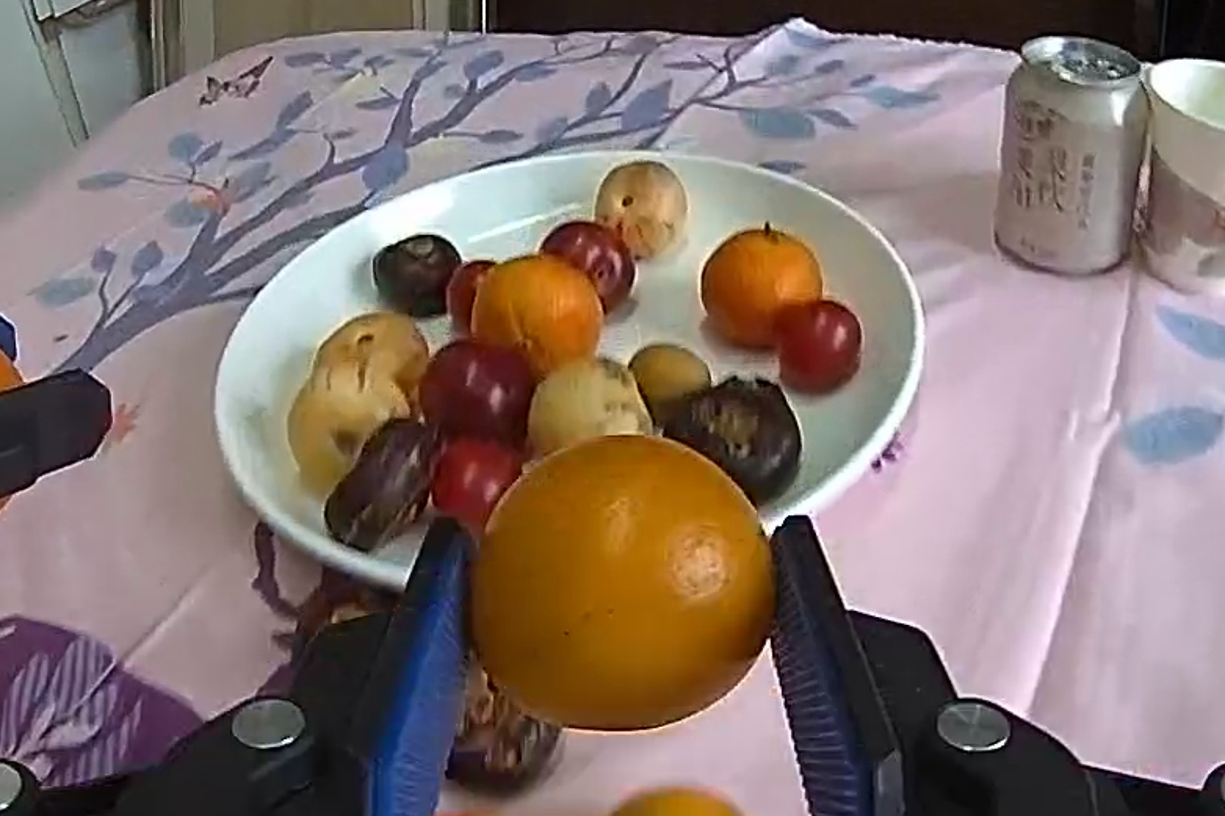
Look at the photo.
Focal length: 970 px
**Were the photo printed and hung upside down on a wall, which of the paper cup or the orange seen at 622,586 would be seen nearer the floor?**
The paper cup

**Would it be wrong to say the paper cup is in the left half of the picture?**
Yes

**Suppose someone exchanges the positions of the orange seen at 622,586 and the paper cup; where would the orange seen at 622,586 sit relative to the paper cup in the photo, right or left?**
Right

**Switching sharp focus from the orange seen at 622,586 to the paper cup, should the focus distance move nearer or farther?**
Farther

